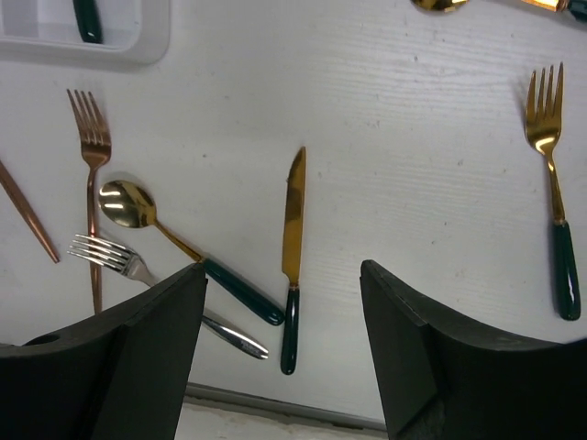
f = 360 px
At what distance from the camera does the gold fork at (x=549, y=137) appear? No need to be exact.
0.26m

How far is it from the surface at (x=335, y=267) over to the surface at (x=231, y=169)? No need to be exact.
0.12m

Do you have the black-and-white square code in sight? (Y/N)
N

